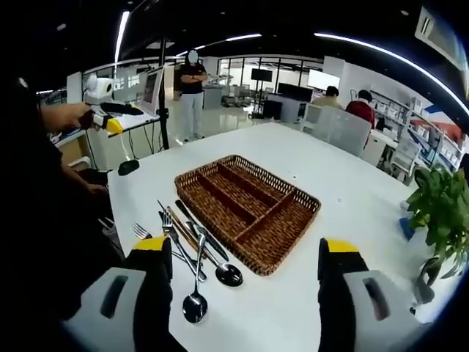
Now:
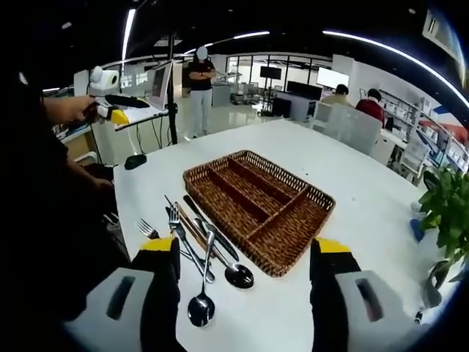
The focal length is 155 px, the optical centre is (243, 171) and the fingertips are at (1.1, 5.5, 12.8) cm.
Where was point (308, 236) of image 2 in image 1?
[293, 237]
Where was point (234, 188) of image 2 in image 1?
[222, 192]
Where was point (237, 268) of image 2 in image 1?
[226, 268]
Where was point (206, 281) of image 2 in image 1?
[199, 280]
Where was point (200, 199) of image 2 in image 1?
[191, 204]
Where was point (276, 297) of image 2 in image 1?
[264, 294]
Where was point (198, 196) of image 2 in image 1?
[188, 200]
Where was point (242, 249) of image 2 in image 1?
[231, 250]
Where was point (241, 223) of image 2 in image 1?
[230, 225]
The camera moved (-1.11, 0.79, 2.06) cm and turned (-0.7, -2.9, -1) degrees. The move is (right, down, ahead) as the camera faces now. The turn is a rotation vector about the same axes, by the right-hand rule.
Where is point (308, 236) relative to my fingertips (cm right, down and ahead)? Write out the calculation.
In image 1: (293, 237)
Lens distortion: too large to triangulate
Depth by eye ≈ 31.8 cm
Right of the camera ≈ 15.2 cm
Down from the camera ≈ 15.3 cm
Offset = (right, down, depth) - fingertips = (15.2, 15.3, 31.8) - (1.1, 5.5, 12.8) = (14.1, 9.8, 19.0) cm
Would the fingertips close on that exact spot? no
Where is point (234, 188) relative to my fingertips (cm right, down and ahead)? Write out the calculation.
In image 1: (222, 192)
Lens distortion: small
With the camera's turn undone = (222, 192) rotated by (0.7, 2.9, 1) degrees = (230, 190)
Shift in x = 230 - 234 = -4 px, too small to triangulate
Depth by eye ≈ 39.4 cm
Right of the camera ≈ -2.4 cm
Down from the camera ≈ 4.2 cm
Offset = (right, down, depth) - fingertips = (-2.4, 4.2, 39.4) - (1.1, 5.5, 12.8) = (-3.5, -1.3, 26.6) cm
Would the fingertips close on that exact spot? no
